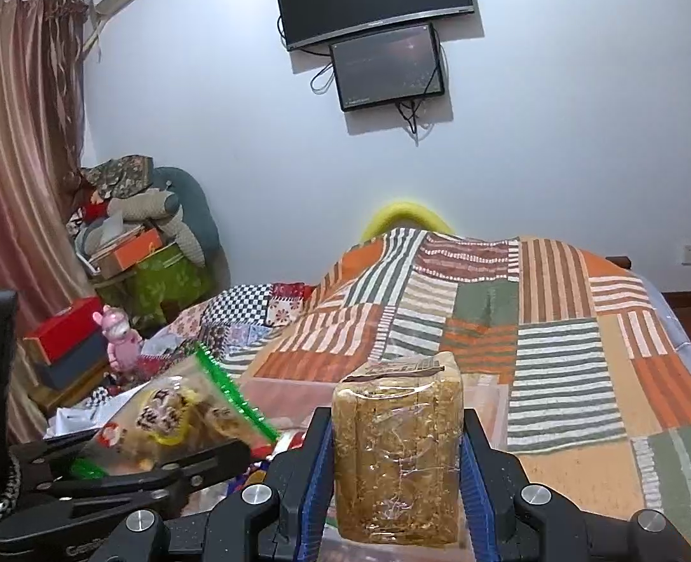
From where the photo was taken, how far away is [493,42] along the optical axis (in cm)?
119.2

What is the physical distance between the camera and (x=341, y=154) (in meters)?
1.547

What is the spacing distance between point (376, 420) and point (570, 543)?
56mm

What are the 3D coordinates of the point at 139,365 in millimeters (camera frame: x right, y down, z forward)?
(-608, 225, 1020)

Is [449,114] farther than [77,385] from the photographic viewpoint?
Yes

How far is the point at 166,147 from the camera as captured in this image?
69.26 inches

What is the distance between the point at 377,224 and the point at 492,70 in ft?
2.544

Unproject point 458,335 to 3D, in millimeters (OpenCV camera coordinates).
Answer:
(169, 81, 569)

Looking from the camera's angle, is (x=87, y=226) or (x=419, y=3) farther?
(x=87, y=226)

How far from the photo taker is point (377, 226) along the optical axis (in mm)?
1598

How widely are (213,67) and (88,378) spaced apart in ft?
4.496

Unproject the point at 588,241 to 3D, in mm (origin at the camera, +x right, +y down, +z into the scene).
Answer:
(974, -185, 1371)

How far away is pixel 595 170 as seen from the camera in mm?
1257

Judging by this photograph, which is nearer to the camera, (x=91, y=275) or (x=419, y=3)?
(x=419, y=3)

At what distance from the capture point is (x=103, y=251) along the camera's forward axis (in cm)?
144.4

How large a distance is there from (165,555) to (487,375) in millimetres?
476

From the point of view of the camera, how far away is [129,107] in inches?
68.13

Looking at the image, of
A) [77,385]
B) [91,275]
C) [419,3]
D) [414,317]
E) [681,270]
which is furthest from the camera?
[91,275]

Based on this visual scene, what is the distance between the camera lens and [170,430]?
0.531 ft

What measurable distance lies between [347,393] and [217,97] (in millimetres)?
1825

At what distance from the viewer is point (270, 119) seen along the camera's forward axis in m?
1.568

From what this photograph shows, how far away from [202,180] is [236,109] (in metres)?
0.385

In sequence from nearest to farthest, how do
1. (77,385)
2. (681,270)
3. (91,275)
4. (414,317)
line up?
(414,317), (77,385), (681,270), (91,275)
